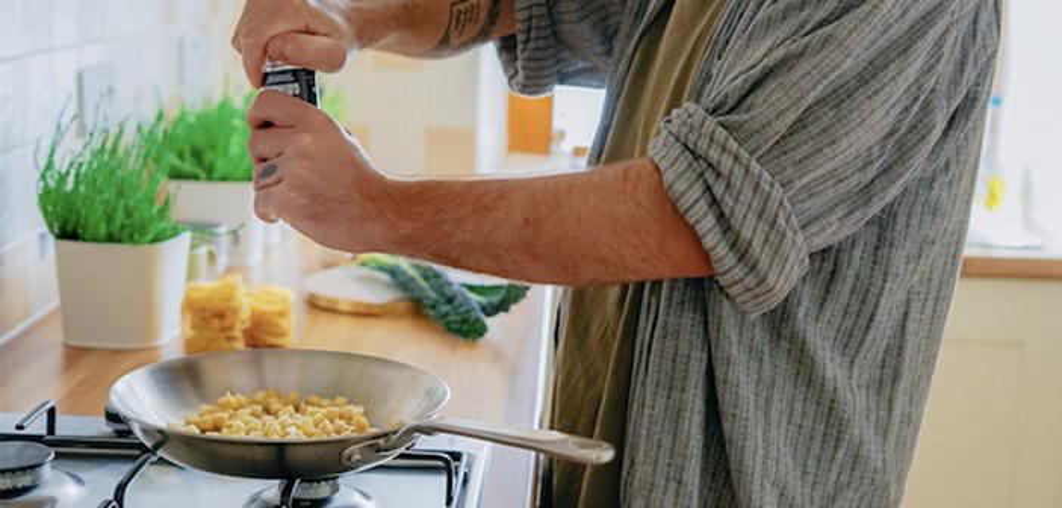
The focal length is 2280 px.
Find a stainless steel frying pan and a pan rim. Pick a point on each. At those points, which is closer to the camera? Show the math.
Stainless steel frying pan: pixel (310, 377), depth ~ 201.6 cm
Pan rim: pixel (265, 439), depth ~ 176.7 cm
Comparison: 176.7 < 201.6
Closer to the camera: pan rim
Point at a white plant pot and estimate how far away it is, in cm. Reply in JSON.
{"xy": [121, 292], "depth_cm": 234.7}
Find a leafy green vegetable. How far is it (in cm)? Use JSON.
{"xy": [447, 294], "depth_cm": 257.1}
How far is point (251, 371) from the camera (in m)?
2.011
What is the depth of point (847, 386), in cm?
189.6
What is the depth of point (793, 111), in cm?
178.5
